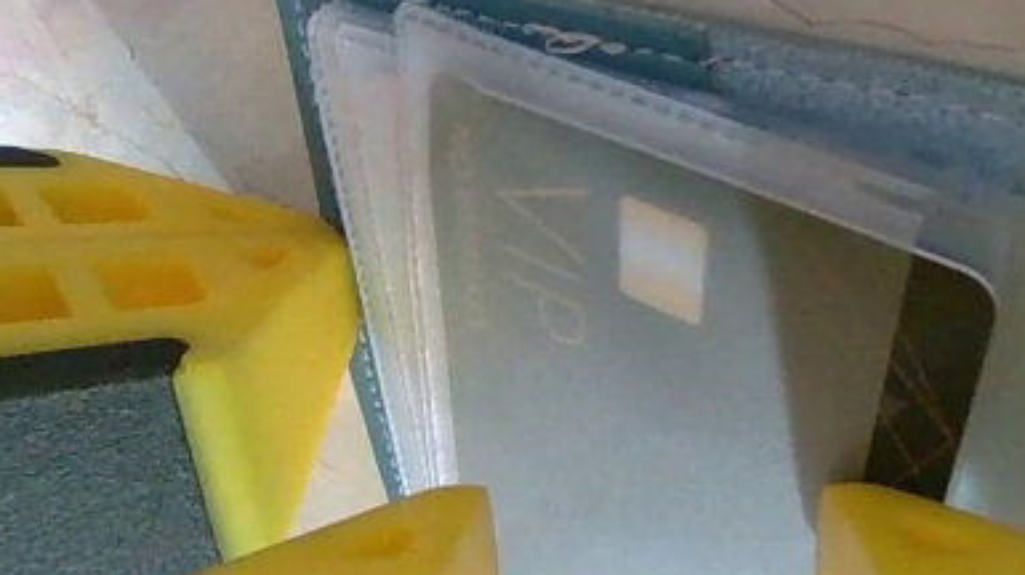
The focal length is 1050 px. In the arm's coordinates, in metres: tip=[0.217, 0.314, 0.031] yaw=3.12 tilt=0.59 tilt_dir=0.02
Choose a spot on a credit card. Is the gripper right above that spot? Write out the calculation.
Credit card: pixel (600, 411)
Spot straight below the gripper: (727, 453)
Error right in the picture: about -0.016 m
Error up in the picture: about -0.002 m
Picture right, in the arm's axes = (cos(yaw), sin(yaw)) = (cos(3.12), sin(3.12)) = (-1.000, 0.022)
Picture up, in the arm's axes = (-sin(yaw), cos(yaw)) = (-0.022, -1.000)
Move = error right * picture right + error up * picture up = -0.016 * (-1.000, 0.022) + (-0.002) * (-0.022, -1.000) = (0.016, 0.002) m
Target = tip + move = (0.217, 0.314) + (0.016, 0.002) = (0.233, 0.316) m
Distance to move = sqrt(0.016^2 + 0.002^2) = 0.016 m
Lined up (within 0.02 m)? 0.016 < 0.02, so yes
